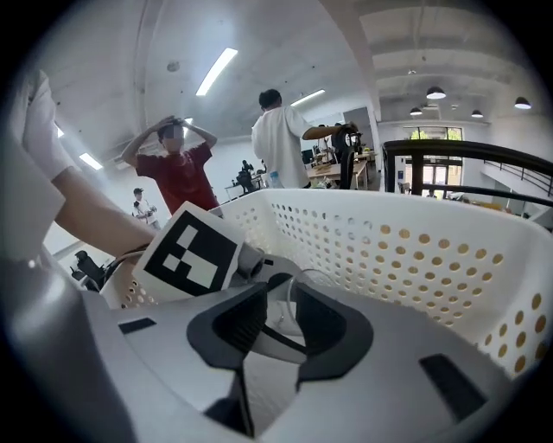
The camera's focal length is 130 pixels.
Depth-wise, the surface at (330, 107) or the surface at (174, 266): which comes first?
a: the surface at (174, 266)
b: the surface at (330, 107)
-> a
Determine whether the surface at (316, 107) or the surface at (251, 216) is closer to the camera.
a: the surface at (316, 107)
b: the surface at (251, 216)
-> b
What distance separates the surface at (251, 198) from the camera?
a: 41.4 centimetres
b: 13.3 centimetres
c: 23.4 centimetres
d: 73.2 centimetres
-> c
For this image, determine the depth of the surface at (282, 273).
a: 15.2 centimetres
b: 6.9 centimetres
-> a
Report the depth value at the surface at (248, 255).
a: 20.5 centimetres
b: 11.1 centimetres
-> b
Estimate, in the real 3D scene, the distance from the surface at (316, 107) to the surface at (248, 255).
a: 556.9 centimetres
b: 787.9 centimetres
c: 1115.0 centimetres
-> a
